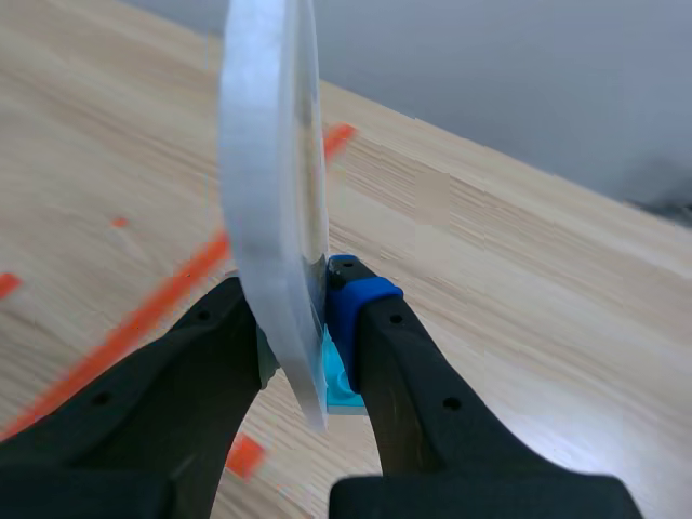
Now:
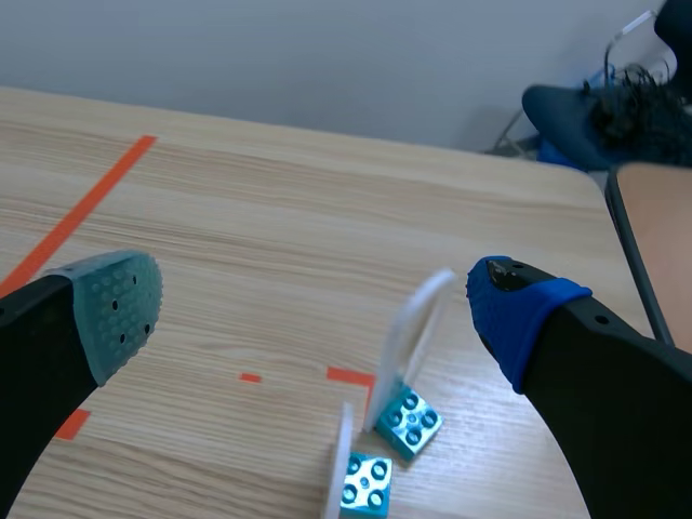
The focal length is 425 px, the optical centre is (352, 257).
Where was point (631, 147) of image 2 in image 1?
out of view
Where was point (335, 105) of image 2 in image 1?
[497, 118]
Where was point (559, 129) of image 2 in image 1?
out of view
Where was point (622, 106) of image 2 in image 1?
out of view
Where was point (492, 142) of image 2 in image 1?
[653, 197]
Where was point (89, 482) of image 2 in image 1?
out of view
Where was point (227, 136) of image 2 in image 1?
[435, 149]
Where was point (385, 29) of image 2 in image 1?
[583, 51]
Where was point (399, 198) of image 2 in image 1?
[629, 282]
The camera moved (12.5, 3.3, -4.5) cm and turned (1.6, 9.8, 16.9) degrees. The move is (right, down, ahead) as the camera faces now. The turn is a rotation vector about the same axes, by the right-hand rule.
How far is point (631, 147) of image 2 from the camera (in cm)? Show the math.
Match in image 1: out of view, so can't triangulate
Estimated depth ≈ 110.5 cm
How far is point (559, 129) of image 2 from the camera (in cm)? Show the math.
Match in image 1: out of view, so can't triangulate
Estimated depth ≈ 117.7 cm
